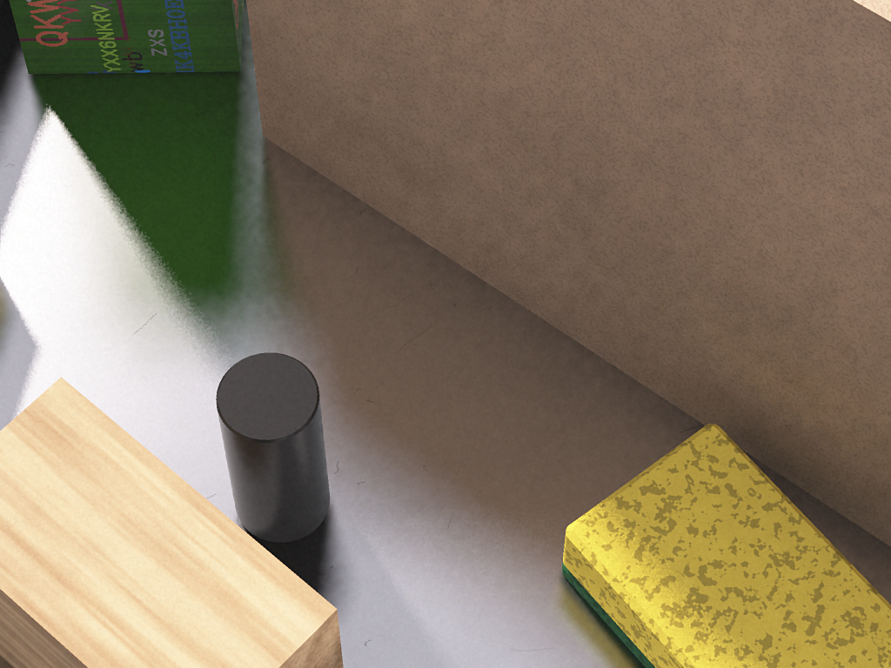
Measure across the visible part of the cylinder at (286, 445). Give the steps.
Real span ≈ 2.8 cm
Edge pixels: (226, 453), (323, 441)
Span in pixels = √((323 - 226)² + (453 - 441)²) = 98 px
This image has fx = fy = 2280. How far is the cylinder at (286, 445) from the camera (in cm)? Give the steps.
Distance from the camera = focal length × real span / span in pixels = 2280 × 2.8 / 98 = 65.1 cm
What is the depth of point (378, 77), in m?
0.68
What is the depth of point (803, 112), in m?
0.56
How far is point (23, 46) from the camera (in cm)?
76.2
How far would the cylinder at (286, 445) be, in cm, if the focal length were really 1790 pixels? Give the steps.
Distance from the camera = focal length × real span / span in pixels = 1790 × 2.8 / 98 = 51.1 cm
